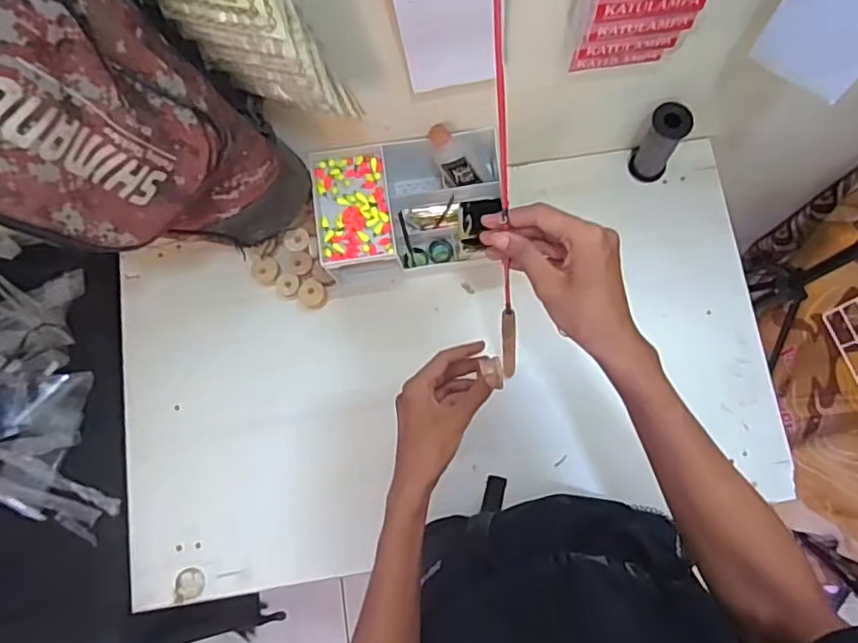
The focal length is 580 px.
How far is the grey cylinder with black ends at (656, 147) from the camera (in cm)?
77.5
